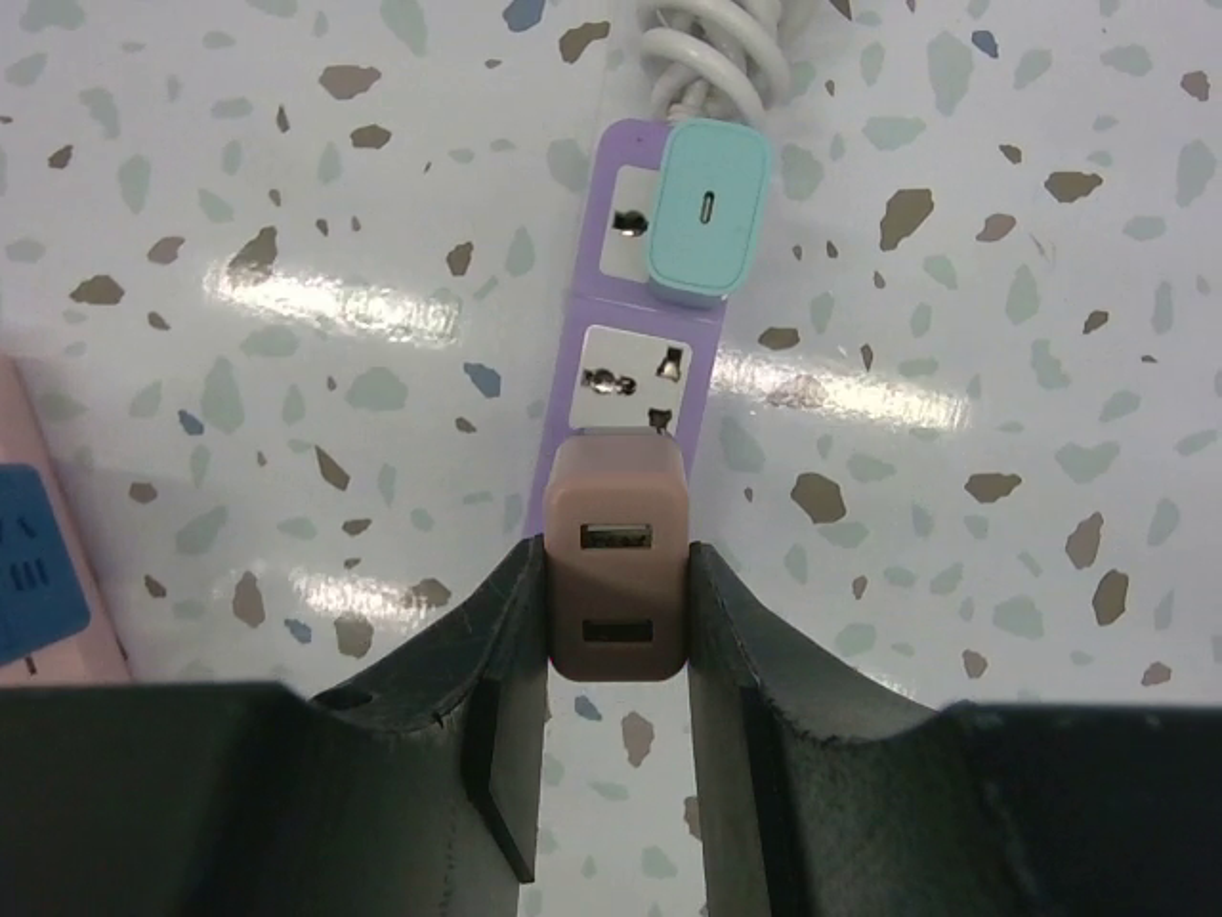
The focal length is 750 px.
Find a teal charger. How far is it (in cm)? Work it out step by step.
Location: (715, 161)
Edge pixels: (656, 204), (759, 224)
Size in the image = √((759 - 656)² + (224 - 204)²) = 105 px
Physical size ≈ 2.7 cm
Depth = focal length · physical size / size in the image = 750 · 2.7 / 105 = 19.3 cm
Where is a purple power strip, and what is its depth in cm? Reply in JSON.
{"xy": [604, 300], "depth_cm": 23.4}
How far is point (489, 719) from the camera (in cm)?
8.0
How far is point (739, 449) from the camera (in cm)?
26.9
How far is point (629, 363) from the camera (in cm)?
23.5
